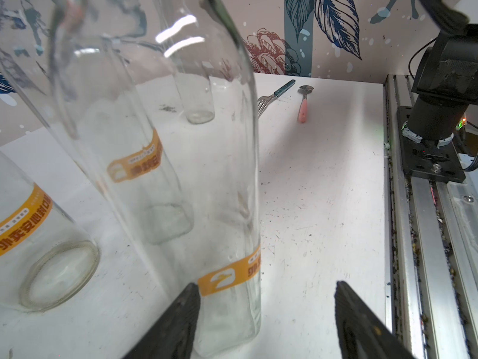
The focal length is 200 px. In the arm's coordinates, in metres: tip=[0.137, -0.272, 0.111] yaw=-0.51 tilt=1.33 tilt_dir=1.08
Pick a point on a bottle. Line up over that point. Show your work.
Bottle: at (38, 253)
Going straight down, the gripper lands at: (273, 347)
Offset right in the image ≈ -0.190 m
Offset up in the image ≈ 0.047 m
Image right, in the arm's axes = (cos(yaw), sin(yaw)) = (cos(-0.51), sin(-0.51)) = (0.873, -0.488)
Image up, in the arm's axes = (-sin(yaw), cos(yaw)) = (0.488, 0.873)
Move = offset right × image right + offset up × image up = -0.190 × (0.873, -0.488) + 0.047 × (0.488, 0.873) = (-0.143, 0.134) m
Goal = tip + move = (0.137, -0.272) + (-0.143, 0.134) = (-0.006, -0.138) m
Distance to move = √((-0.143)² + 0.134²) = 0.196 m
Lined up already (within 0.02 m)? 0.196 ≥ 0.02, so no
